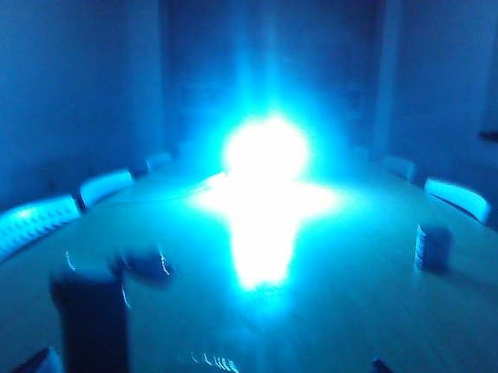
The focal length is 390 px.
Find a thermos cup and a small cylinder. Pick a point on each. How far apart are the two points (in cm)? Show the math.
Thermos cup: pixel (95, 343), depth ~ 38.7 cm
Small cylinder: pixel (433, 247), depth ~ 88.3 cm
Difference in the image plane ~ 56.4 cm
Depth difference = 88.3 - 38.7 = 49.6 cm
Straight-line distance = sqrt(difference in the image plane**2 + depth difference**2) = sqrt(56.4**2 + 49.6**2) = 75.1 cm
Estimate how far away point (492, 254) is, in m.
0.945
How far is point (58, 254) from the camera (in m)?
1.027
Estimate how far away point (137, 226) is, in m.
1.246
